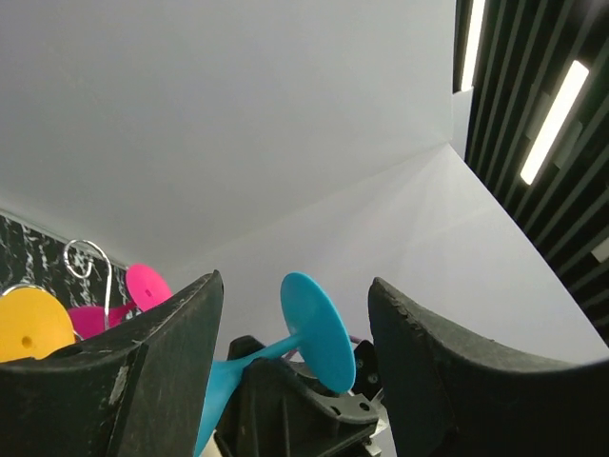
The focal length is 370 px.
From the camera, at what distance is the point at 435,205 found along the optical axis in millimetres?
955

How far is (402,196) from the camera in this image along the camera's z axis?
39.33 inches

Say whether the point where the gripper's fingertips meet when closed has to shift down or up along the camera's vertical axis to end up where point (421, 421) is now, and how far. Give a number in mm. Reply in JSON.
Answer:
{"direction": "down", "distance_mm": 23}

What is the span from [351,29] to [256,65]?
0.615ft

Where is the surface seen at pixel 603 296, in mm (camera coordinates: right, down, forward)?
(2107, 450, 2531)

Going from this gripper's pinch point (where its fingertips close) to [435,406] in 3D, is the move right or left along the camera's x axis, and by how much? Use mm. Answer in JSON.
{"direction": "right", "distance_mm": 29}

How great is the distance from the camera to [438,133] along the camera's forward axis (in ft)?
3.32

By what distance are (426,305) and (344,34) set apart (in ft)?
1.96

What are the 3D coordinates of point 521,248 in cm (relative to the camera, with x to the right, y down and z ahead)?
(50.5, 4.0, 83.1)

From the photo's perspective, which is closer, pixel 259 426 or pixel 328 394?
pixel 259 426

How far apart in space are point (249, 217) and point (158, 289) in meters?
0.61

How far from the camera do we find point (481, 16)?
8.360ft

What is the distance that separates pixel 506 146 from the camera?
9.212 ft

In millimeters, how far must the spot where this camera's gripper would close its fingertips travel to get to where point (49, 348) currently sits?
226

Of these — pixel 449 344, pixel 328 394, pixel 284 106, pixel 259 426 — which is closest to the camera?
pixel 449 344

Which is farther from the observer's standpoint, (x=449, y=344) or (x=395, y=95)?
(x=395, y=95)

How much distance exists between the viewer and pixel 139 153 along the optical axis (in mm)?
753

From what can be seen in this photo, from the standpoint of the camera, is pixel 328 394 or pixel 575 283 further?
pixel 575 283

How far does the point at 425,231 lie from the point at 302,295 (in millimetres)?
783

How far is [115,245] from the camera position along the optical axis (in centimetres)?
96.3

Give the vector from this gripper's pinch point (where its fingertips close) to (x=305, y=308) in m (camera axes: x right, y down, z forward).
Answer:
(0.006, 0.025, 0.063)

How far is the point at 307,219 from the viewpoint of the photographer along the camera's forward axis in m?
1.07

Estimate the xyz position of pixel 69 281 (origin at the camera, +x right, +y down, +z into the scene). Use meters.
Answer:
(-0.489, 0.108, 0.793)

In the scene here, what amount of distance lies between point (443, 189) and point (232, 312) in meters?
0.65

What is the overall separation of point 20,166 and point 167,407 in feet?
2.55

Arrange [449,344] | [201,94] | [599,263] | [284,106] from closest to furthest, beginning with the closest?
1. [449,344]
2. [201,94]
3. [284,106]
4. [599,263]

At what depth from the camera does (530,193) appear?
9.060 feet
